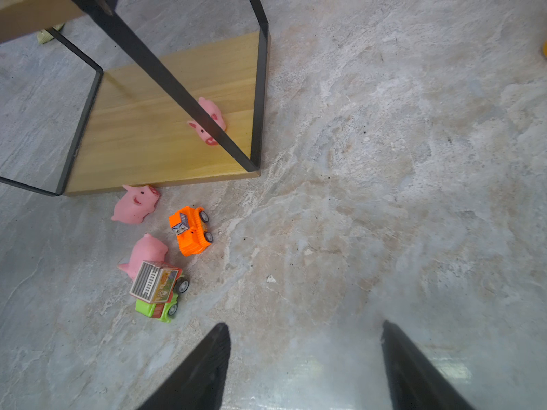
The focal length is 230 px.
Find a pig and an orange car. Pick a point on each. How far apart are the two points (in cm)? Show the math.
Pig: pixel (135, 205), depth ~ 25.3 cm
Orange car: pixel (189, 219), depth ~ 23.1 cm
Gap across the image ~ 7.2 cm
Depth gap = 25.3 - 23.1 = 2.2 cm
Total distance = sqrt(gap across the image**2 + depth gap**2) = sqrt(7.2**2 + 2.2**2) = 7.5 cm
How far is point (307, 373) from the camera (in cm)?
18.7
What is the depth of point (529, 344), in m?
0.160
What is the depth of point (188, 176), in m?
0.264
